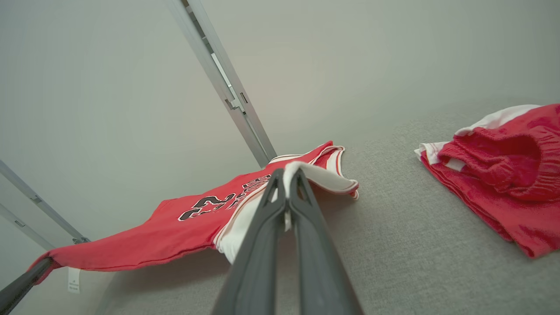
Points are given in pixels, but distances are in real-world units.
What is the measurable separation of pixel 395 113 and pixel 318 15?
35.8 centimetres

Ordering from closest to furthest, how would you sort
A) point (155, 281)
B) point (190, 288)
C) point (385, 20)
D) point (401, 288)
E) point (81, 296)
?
point (401, 288), point (190, 288), point (155, 281), point (81, 296), point (385, 20)

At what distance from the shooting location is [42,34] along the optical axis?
584 millimetres

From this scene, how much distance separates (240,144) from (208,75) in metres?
0.233

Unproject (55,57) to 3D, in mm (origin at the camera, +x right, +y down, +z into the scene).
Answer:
(-676, -300, 614)

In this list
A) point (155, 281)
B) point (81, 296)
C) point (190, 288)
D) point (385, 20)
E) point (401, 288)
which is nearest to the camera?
point (401, 288)

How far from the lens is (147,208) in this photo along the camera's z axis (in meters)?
0.883

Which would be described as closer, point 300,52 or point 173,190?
point 300,52

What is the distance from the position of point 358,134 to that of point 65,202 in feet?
4.047

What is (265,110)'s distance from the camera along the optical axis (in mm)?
674

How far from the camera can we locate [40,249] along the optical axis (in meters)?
0.847

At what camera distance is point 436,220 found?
20.1 cm

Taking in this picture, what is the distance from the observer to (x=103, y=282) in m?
0.344

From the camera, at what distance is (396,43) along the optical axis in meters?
0.568

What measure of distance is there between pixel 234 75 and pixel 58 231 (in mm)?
1100

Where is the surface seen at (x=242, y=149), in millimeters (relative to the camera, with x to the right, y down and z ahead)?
(-127, -21, 741)

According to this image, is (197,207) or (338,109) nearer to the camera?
(197,207)

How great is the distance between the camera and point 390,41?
0.566 m

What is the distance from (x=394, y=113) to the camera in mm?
649

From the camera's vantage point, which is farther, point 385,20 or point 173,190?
point 173,190

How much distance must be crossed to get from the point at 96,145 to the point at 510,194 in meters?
1.042

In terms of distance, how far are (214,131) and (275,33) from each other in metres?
0.352

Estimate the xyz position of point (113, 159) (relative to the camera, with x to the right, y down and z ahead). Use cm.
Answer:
(-61.2, 1.3, 78.3)
